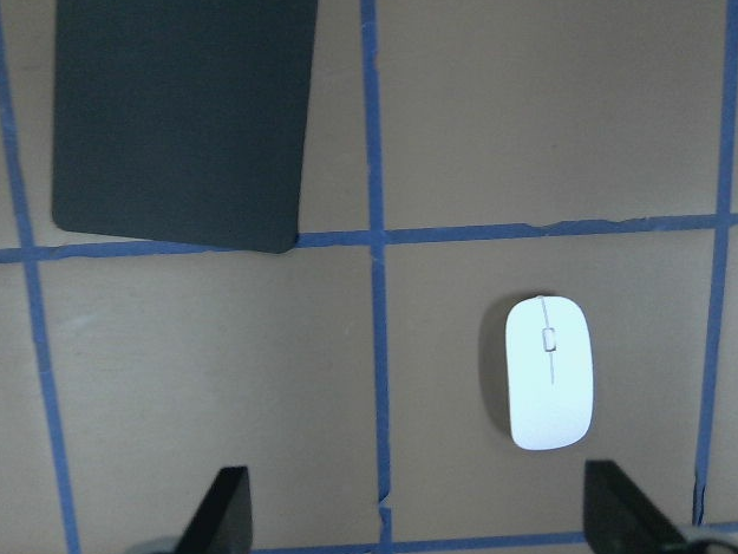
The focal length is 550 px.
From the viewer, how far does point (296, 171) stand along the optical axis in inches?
14.33

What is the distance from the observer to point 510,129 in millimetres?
362

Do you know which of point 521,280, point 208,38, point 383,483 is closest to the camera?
point 208,38

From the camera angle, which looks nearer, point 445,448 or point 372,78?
point 372,78

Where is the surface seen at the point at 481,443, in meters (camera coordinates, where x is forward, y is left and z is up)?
(0.403, -0.082, -0.122)

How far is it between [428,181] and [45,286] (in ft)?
0.89

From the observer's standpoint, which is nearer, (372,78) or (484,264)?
(372,78)

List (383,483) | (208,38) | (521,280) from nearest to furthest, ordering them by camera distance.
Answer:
(208,38)
(521,280)
(383,483)

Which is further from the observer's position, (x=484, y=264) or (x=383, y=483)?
(x=383, y=483)

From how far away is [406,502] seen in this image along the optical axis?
0.41m

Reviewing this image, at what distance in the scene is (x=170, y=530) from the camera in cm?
41.4

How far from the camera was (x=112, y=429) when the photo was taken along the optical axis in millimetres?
398

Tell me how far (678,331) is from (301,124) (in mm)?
299

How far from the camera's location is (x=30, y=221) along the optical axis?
0.37m

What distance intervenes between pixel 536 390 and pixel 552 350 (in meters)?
0.03

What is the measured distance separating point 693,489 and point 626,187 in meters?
0.24

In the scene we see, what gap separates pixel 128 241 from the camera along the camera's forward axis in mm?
373

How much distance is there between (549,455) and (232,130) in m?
0.32

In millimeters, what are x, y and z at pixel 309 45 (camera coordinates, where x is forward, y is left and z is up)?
(350, 38, 147)

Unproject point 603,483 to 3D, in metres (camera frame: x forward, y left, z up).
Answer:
(0.132, -0.057, -0.050)

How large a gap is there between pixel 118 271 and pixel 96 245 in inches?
0.89

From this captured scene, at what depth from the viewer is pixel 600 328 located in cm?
38.8

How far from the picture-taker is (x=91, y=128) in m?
0.36
